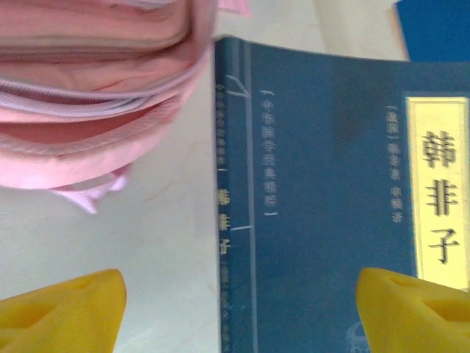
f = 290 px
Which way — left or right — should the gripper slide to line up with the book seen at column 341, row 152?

Right

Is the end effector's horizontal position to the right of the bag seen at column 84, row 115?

Yes

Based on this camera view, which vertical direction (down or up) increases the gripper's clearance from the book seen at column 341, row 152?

Down

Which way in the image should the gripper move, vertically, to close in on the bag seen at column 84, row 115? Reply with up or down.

Up

